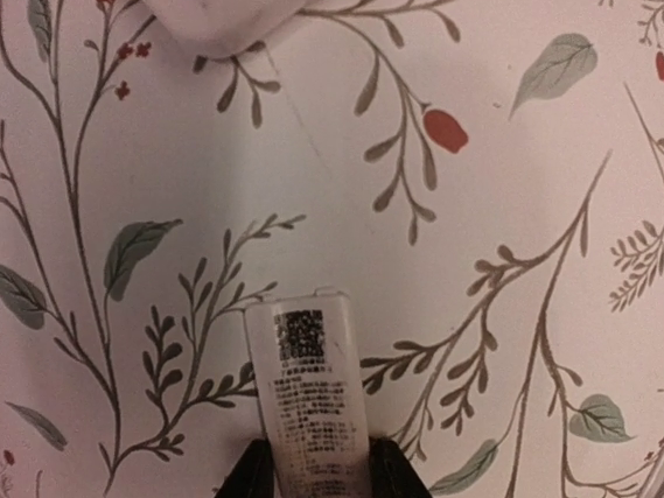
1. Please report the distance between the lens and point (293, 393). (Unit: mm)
86 mm
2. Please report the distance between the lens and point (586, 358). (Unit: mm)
89 mm
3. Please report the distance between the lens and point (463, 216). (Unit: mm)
83 mm
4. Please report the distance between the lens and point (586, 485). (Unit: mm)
98 mm
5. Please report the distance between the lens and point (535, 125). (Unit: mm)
79 mm
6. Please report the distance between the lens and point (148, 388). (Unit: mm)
91 mm
